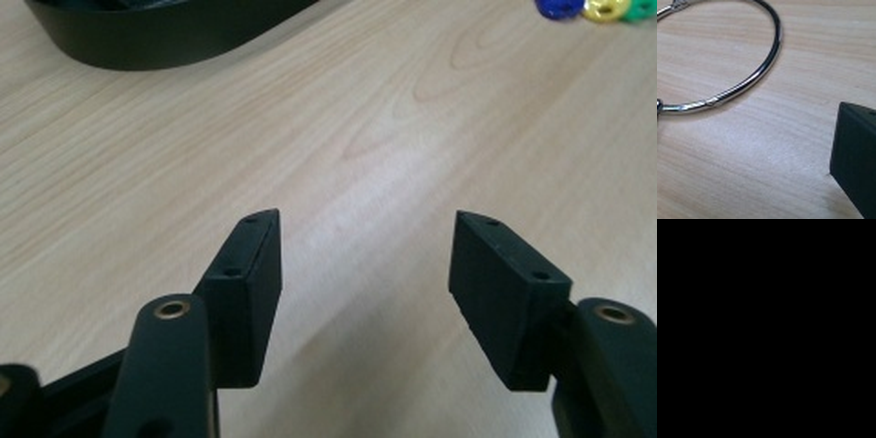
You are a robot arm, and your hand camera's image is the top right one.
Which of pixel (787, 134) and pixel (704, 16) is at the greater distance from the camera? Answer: Pixel (704, 16).
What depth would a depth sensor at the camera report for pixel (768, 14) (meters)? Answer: Approximately 0.179 m.
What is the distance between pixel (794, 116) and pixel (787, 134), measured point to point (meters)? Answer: Approximately 0.009 m.
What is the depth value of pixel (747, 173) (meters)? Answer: Approximately 0.128 m.
